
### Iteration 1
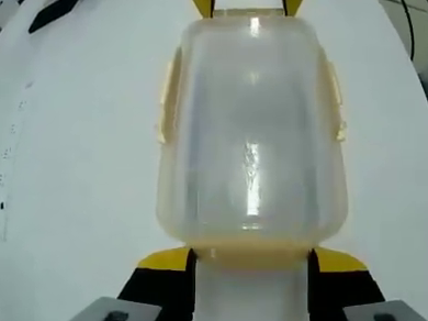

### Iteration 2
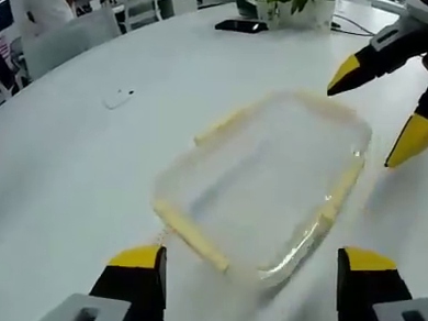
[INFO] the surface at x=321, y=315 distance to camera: 0.136m
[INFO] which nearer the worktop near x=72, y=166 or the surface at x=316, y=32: the worktop near x=72, y=166
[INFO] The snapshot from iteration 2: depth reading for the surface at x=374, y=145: 0.244m
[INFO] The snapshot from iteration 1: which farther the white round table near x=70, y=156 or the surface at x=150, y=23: the surface at x=150, y=23
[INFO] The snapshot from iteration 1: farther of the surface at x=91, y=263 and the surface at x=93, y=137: the surface at x=93, y=137
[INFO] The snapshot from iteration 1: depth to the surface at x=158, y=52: 0.260m
